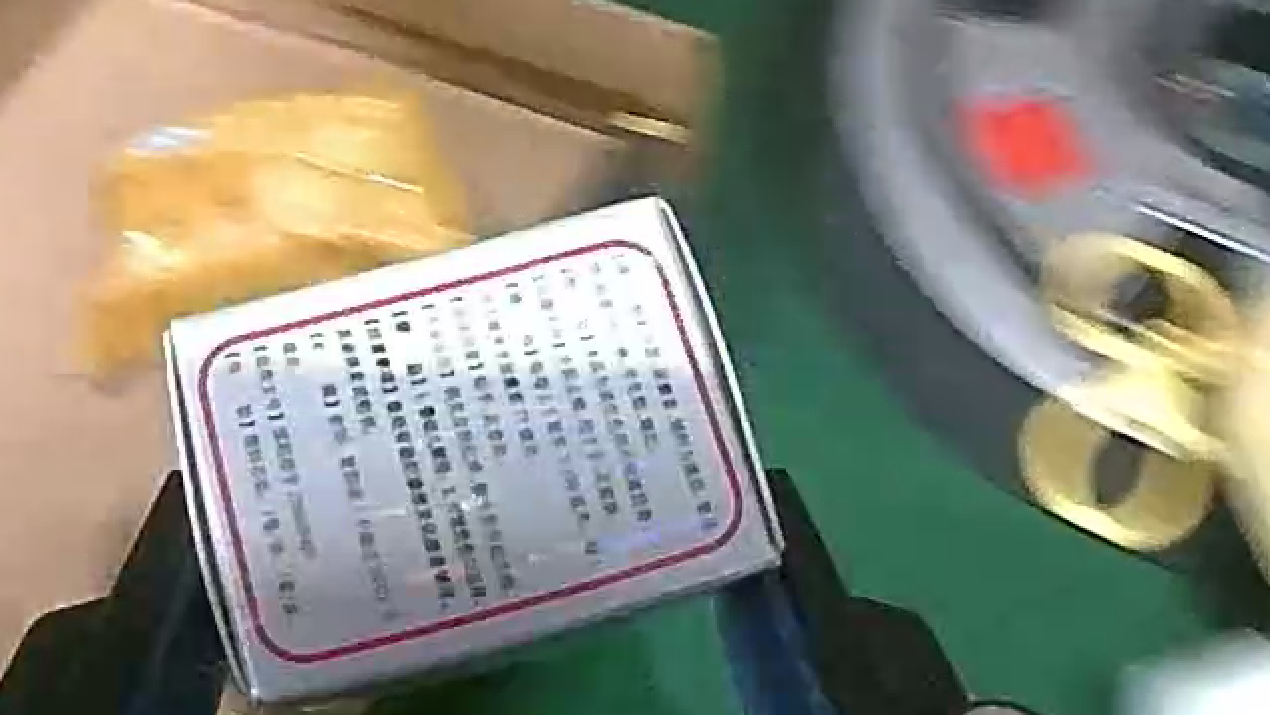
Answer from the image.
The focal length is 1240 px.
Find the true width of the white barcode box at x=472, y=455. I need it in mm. It's about 49 millimetres across.
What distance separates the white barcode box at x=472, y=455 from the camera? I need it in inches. Roughly 4.2 inches from the viewpoint.
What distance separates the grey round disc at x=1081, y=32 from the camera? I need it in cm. Close to 24.8 centimetres.
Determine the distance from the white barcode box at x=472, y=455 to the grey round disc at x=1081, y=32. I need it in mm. 204 millimetres
